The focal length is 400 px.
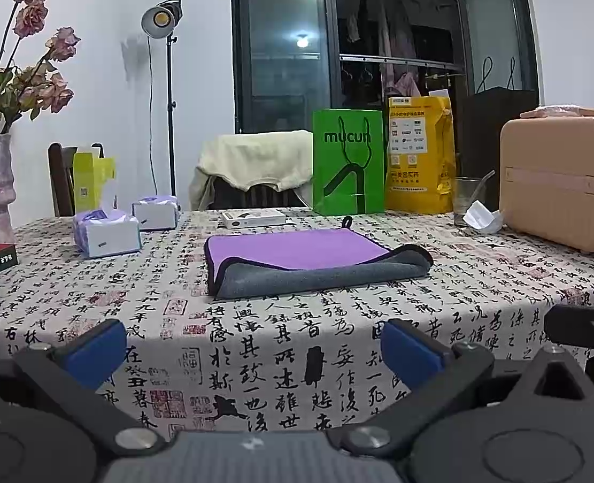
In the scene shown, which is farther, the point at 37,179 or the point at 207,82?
the point at 207,82

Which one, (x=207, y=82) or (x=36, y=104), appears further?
(x=207, y=82)

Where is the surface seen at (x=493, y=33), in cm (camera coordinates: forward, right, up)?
(251.6, 156.3, 156.0)

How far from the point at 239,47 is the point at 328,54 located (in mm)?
575

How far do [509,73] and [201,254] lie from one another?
9.812 ft

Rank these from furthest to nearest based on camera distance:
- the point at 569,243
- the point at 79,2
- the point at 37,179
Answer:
the point at 79,2, the point at 37,179, the point at 569,243

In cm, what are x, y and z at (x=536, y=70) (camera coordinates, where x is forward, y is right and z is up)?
(252.6, 192.9, 130.0)

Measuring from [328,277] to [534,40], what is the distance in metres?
3.173

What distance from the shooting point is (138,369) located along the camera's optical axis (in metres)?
0.357

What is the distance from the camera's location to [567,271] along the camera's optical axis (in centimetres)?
50.2

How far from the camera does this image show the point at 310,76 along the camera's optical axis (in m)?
2.445

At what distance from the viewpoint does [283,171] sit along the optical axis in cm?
182.1

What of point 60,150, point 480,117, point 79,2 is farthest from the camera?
point 79,2

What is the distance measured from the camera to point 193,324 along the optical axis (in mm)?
382

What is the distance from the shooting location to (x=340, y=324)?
386 millimetres

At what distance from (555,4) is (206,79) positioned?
299.0cm

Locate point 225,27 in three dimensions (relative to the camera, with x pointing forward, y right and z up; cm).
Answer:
(216.3, -41.1, 130.9)

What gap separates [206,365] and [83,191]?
0.593m

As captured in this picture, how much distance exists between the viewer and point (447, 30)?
11.860 ft

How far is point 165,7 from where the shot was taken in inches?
69.26

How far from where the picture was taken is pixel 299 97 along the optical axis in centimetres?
247.0

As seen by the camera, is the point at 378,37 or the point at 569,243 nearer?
the point at 569,243

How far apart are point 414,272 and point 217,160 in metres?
1.382
